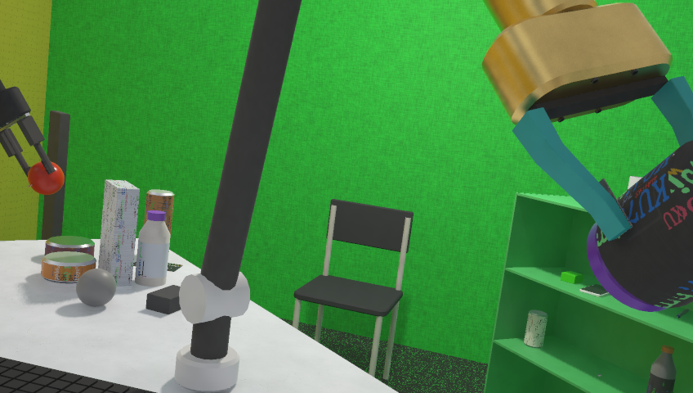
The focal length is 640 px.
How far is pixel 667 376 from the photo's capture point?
1.783 m

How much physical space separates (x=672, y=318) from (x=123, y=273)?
5.083 feet

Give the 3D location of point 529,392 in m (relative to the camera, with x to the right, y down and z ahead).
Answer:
(0.698, 0.747, 2.452)

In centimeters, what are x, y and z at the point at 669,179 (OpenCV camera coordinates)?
(18.1, -0.9, 36.0)

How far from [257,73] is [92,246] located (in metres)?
0.695

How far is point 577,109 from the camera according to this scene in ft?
1.426

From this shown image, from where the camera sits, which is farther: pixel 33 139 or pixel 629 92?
pixel 33 139

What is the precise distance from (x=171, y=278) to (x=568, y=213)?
1.676 m

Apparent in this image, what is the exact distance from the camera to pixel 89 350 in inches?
31.75

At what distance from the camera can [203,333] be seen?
0.736 meters

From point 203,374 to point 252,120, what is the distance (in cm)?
29.1

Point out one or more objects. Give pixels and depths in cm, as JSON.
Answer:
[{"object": "bottle", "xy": [153, 250], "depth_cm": 109.3}, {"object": "box", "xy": [118, 230], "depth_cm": 106.3}, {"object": "ball", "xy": [96, 287], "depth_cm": 94.1}, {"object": "can", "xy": [66, 266], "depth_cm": 105.1}]

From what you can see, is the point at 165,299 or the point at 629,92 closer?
the point at 629,92

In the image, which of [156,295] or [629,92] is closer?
[629,92]

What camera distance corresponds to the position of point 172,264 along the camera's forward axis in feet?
4.131

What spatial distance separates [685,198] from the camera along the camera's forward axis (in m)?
0.351

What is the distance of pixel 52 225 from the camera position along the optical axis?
264.4 centimetres

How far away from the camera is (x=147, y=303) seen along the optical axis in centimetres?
98.4
